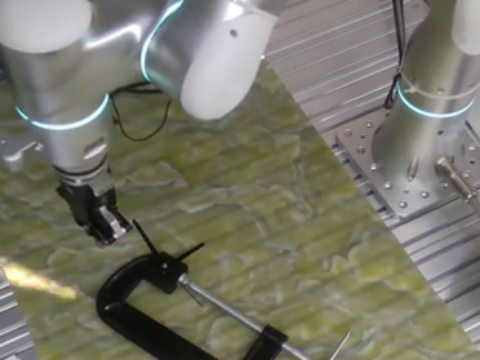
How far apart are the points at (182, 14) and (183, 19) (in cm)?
0.6
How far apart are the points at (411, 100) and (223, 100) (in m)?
0.481
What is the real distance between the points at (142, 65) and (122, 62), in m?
0.021
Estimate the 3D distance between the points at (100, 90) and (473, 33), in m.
0.520
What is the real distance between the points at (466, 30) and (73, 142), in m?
0.545
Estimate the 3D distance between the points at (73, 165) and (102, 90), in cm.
10.6
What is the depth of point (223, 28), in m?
0.683
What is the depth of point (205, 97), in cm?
70.9
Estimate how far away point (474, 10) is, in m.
0.921
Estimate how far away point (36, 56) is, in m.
0.667
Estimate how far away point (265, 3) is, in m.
0.681
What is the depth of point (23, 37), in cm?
64.7
